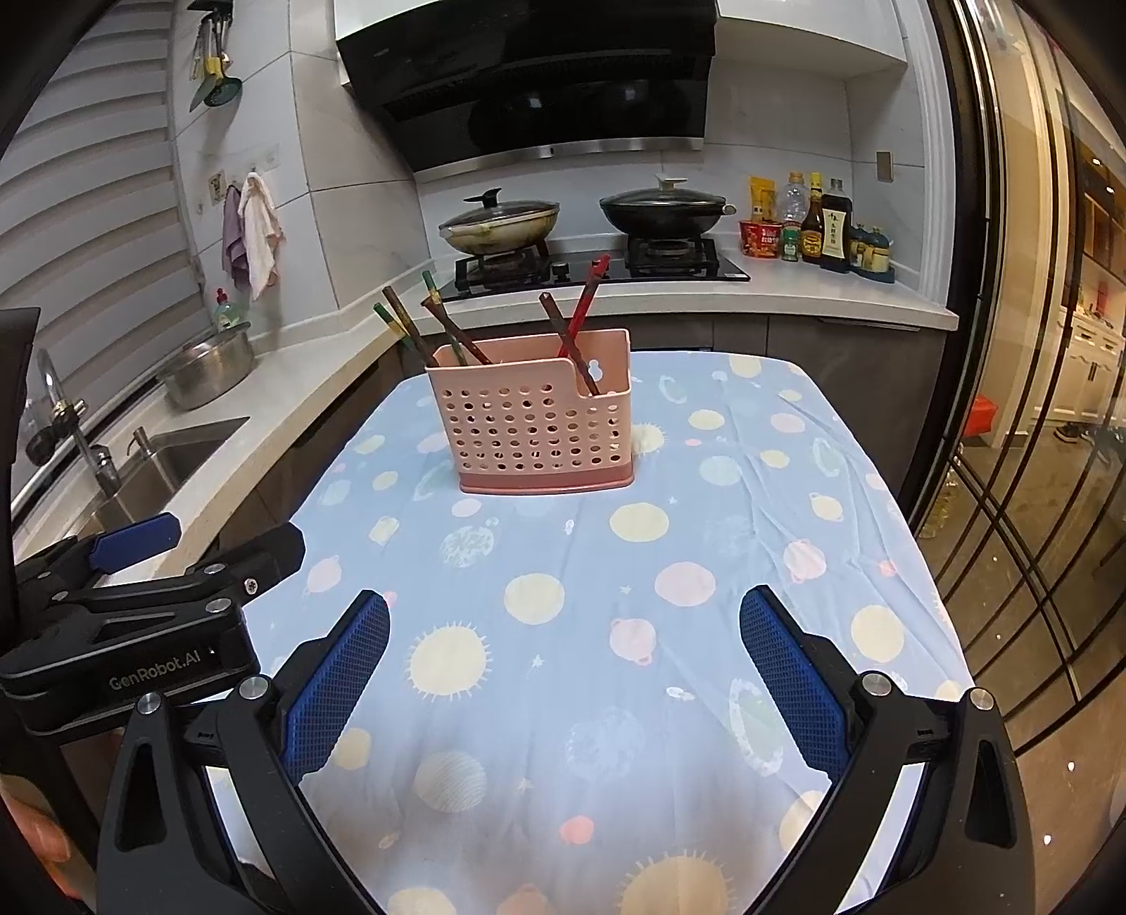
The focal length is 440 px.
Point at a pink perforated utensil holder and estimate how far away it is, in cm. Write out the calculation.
Location: (526, 427)
Opposite edges: (443, 422), (629, 407)
Size in the image = √((629 − 443)² + (422 − 407)²) = 187 px
Physical size ≈ 17.7 cm
Depth = focal length × physical size / size in the image = 440 × 17.7 / 187 = 41.6 cm
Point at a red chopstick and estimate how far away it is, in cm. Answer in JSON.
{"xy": [599, 264], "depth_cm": 35.9}
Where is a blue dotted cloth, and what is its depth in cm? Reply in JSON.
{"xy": [564, 732], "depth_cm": 24.9}
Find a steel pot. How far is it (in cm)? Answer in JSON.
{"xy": [506, 226], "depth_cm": 90.5}
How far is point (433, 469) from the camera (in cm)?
49.8
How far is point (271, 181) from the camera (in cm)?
65.2
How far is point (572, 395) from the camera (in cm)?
37.7
